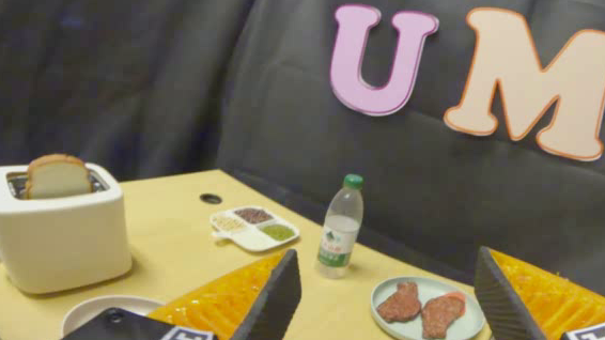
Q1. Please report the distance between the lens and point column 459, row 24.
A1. 0.599 m.

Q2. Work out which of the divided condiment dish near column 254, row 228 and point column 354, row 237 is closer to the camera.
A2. Point column 354, row 237.

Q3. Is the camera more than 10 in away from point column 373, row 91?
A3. Yep.

